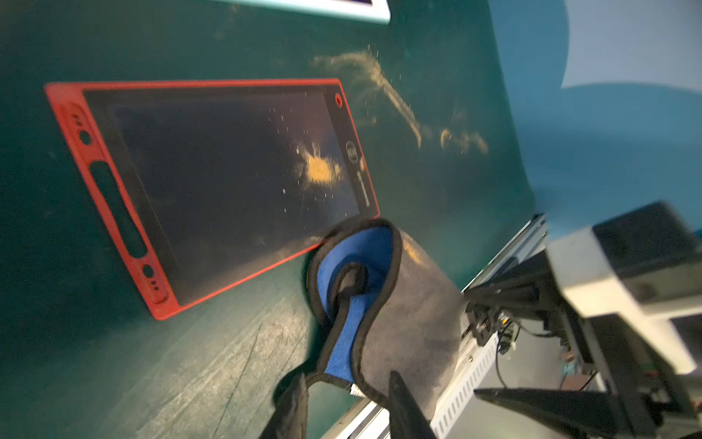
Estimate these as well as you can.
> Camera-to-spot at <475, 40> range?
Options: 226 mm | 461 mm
461 mm
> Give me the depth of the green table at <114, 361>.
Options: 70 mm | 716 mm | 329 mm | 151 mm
151 mm
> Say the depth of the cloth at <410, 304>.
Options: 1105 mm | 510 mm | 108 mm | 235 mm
235 mm
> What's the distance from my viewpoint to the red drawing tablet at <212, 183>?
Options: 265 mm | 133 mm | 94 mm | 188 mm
188 mm
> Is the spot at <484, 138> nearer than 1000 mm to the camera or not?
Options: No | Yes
Yes
